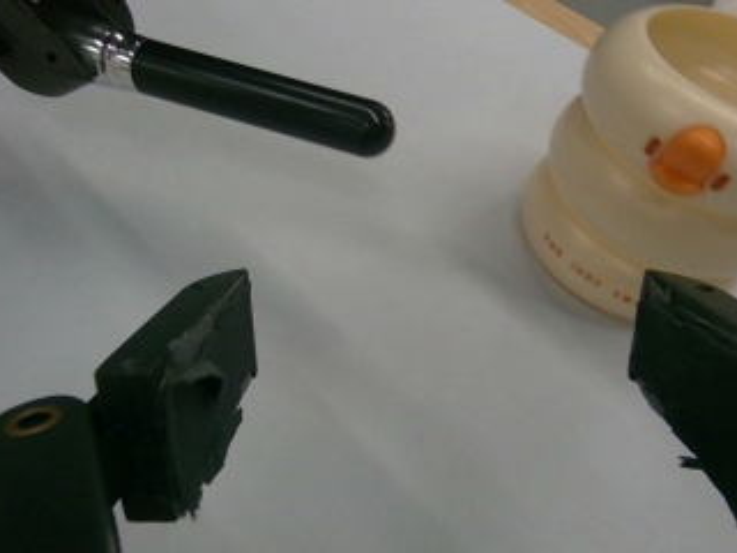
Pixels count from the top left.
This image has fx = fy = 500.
Q1. Any idea how wide the brush handle is in meters? Use a full sentence.
A1. A gripper closing on the brush handle needs an opening of about 0.014 metres.

Q2. Sanity check: how long is the brush handle really in meters? Use a full sentence.
A2. Lengthwise, the brush handle comes in at around 0.080 metres.

Q3. How far do you reckon the brush handle at pixel <330, 118> is from the makeup brush at pixel <61, 44> in meters? Use a full sentence.
A3. The segment joining the brush handle at pixel <330, 118> and the makeup brush at pixel <61, 44> has a length of 0.080 metres.

Q4. Find the distance between the brush handle and the camera. (Unit: meters) Use a full sentence.
A4. The brush handle sits 0.137 metres from the camera.

